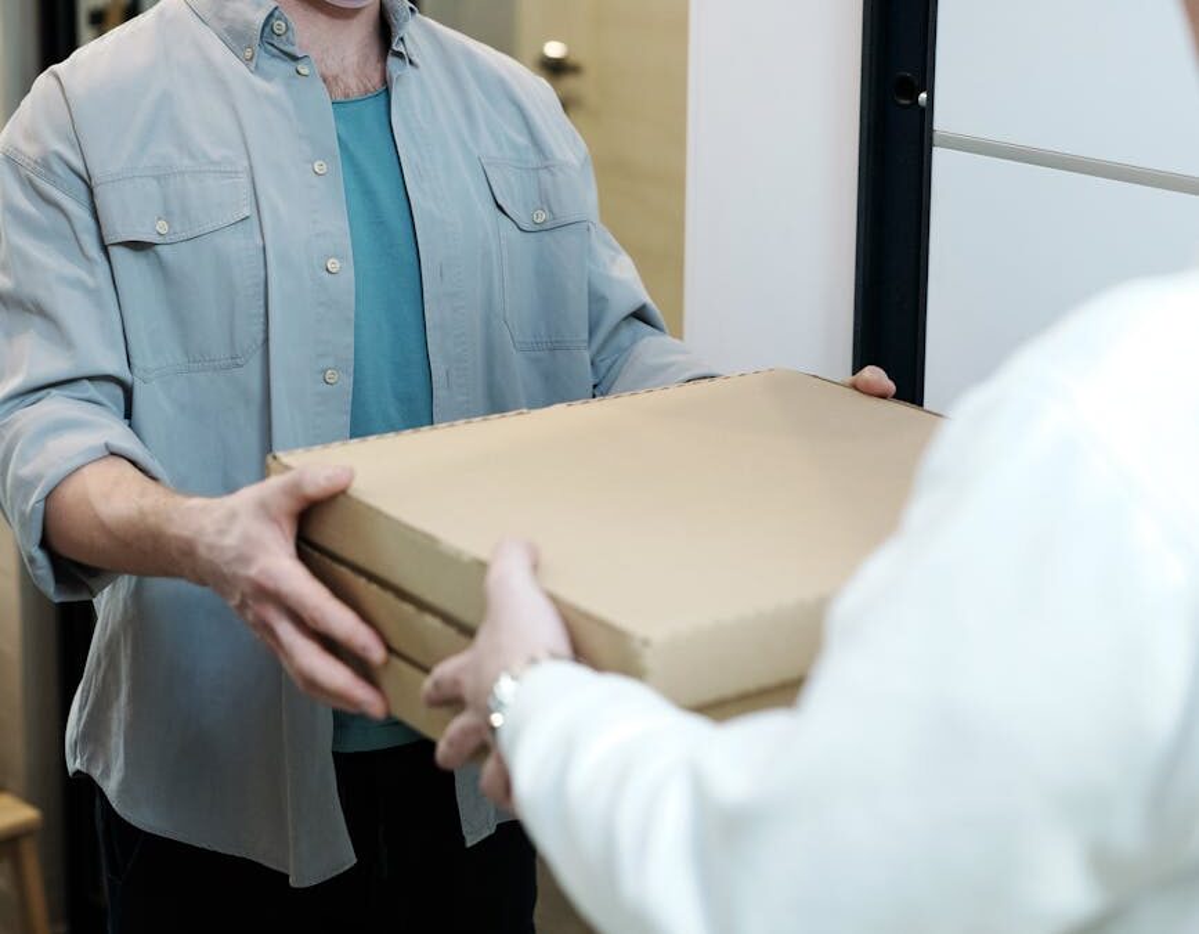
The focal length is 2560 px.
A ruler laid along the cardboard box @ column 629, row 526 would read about 0.34 m.
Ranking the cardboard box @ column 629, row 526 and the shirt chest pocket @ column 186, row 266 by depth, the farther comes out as the shirt chest pocket.
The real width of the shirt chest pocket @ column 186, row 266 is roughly 0.14 m.
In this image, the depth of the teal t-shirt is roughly 1.86 m.
